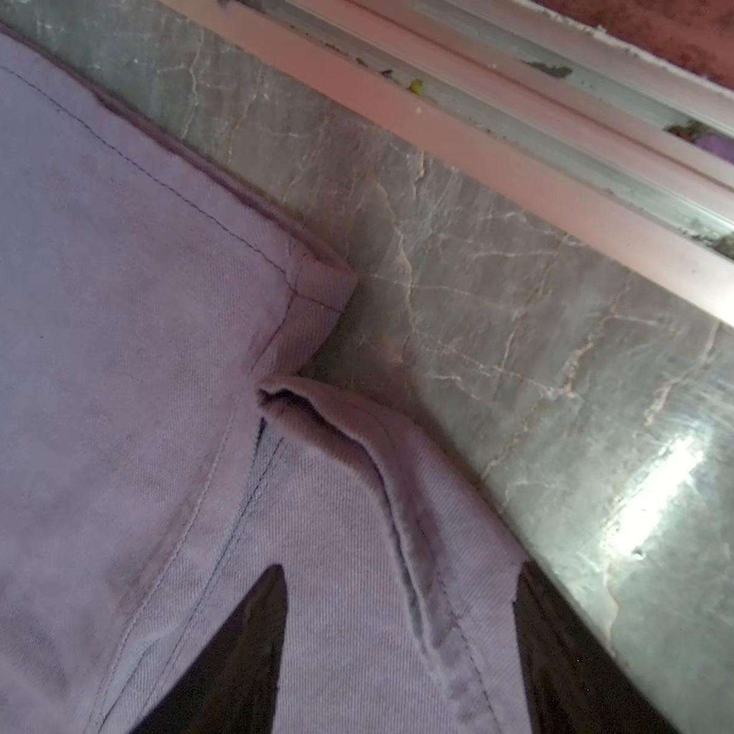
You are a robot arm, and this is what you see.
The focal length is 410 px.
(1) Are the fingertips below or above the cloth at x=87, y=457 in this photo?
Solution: below
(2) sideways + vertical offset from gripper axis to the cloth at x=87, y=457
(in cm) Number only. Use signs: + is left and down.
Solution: (13.9, 3.6)
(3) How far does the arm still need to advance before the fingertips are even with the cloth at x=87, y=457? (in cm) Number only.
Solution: 8.9
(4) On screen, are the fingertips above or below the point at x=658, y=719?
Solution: above
